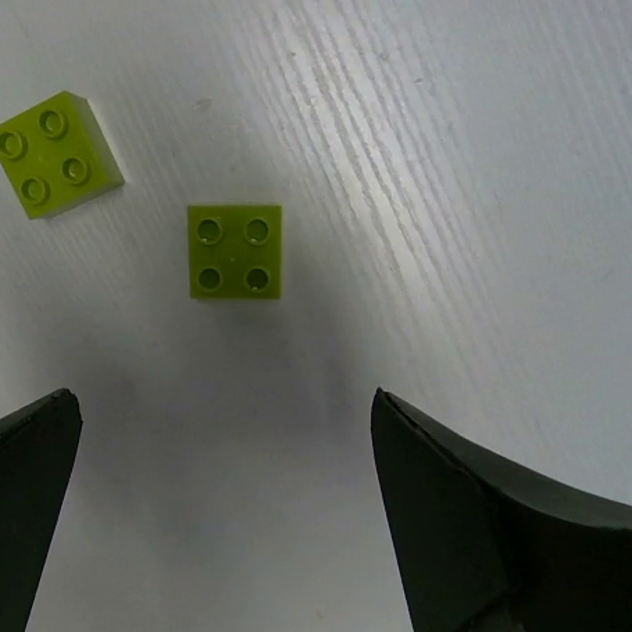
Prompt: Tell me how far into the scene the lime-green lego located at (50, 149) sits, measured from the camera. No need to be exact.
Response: around 18 cm

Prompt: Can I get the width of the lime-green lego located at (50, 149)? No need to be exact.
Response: around 3 cm

